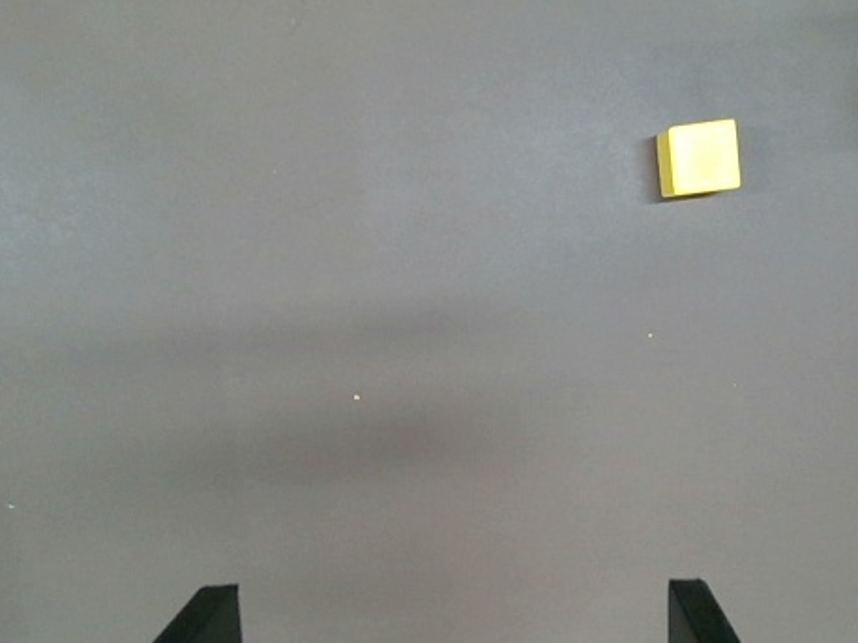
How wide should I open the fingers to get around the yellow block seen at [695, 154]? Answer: 5.5 cm
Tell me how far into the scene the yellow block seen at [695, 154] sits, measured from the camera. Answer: 52.5 cm
